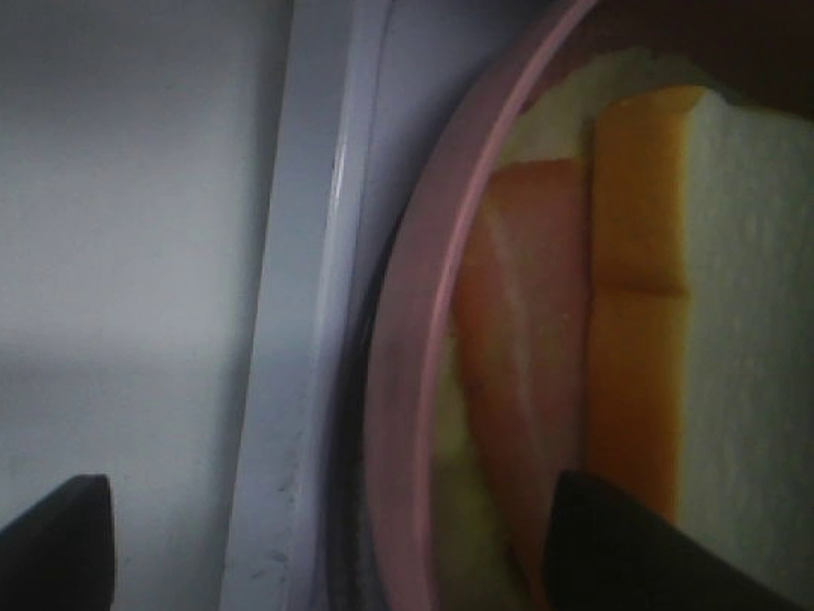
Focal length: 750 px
[request] If someone looks at a mirrored copy of this photo, which side, right or left, should they search for the sandwich near (633,302)?
[reply] left
[request] Relative to the sandwich near (633,302), is a leftward gripper move in the camera view a move away from or toward it?
[reply] away from
